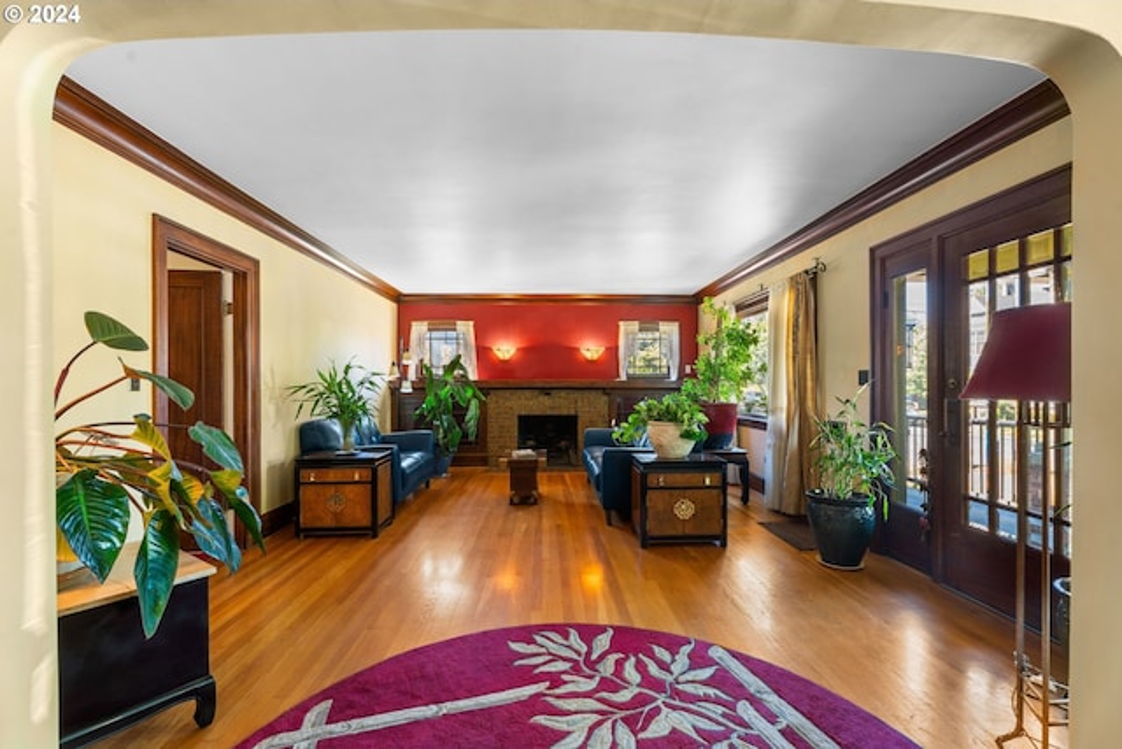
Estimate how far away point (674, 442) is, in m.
3.861
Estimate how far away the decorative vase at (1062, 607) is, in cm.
196.4
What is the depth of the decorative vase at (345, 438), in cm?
435.2
